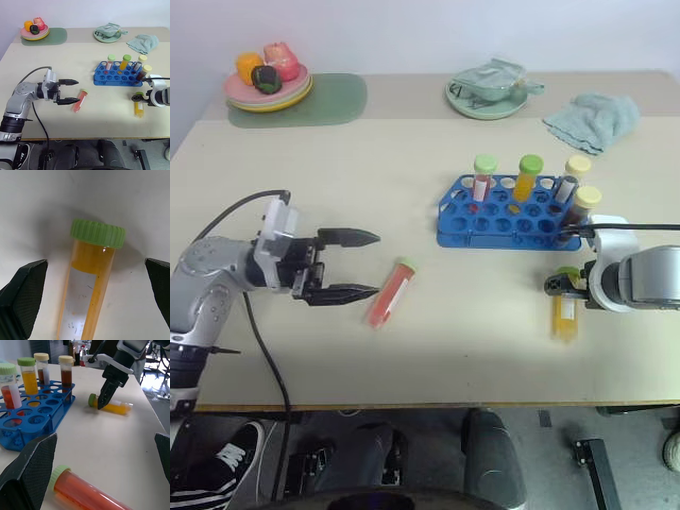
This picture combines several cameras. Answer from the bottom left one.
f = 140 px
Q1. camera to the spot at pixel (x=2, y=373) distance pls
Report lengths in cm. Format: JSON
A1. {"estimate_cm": 22.6}

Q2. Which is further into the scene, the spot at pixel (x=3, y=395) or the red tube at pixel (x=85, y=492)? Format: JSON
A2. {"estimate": "spot at pixel (x=3, y=395)"}

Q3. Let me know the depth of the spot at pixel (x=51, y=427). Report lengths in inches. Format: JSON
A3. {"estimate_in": 10.6}

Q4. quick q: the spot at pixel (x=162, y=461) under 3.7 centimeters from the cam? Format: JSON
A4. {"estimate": false}

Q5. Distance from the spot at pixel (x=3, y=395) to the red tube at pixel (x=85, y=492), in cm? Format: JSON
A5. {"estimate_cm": 21.4}

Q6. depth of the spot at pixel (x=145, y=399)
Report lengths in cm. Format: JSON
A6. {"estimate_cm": 46.0}

